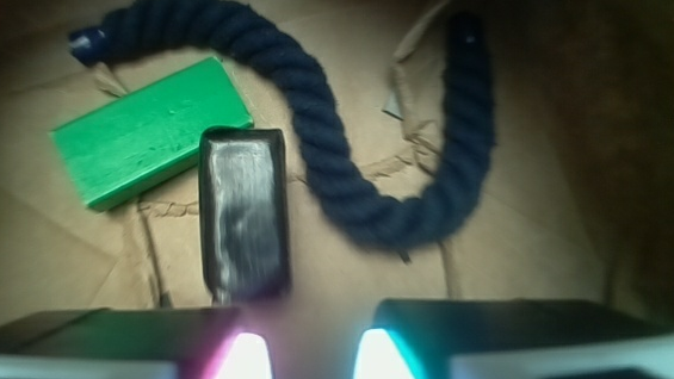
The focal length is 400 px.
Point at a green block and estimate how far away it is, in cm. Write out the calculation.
Position in the image: (140, 140)
Endpoints: (71, 174), (236, 92)
Span in pixels = √((236 − 71)² + (174 − 92)²) = 184 px
Physical span ≈ 6.2 cm
Depth = focal length × physical span / span in pixels = 400 × 6.2 / 184 = 13.5 cm
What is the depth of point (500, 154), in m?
0.146
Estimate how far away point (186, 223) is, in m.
0.143
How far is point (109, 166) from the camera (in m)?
0.129
